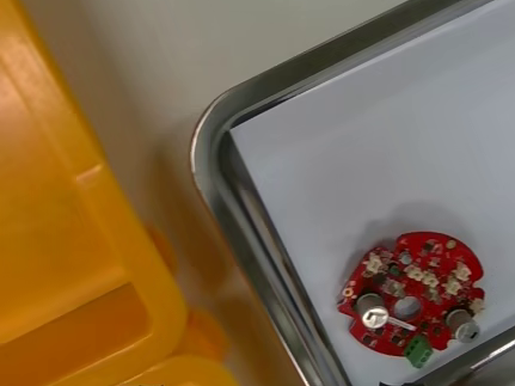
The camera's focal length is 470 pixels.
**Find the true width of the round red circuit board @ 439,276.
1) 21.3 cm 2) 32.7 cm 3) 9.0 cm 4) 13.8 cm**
3

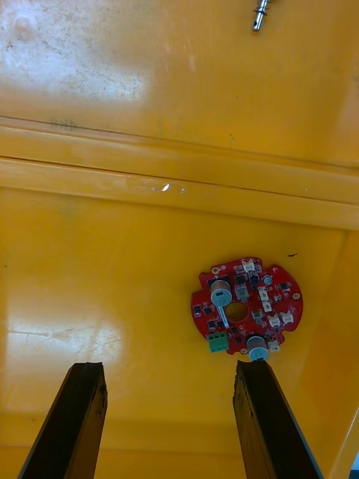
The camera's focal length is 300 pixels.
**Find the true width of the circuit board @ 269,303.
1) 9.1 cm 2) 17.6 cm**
1

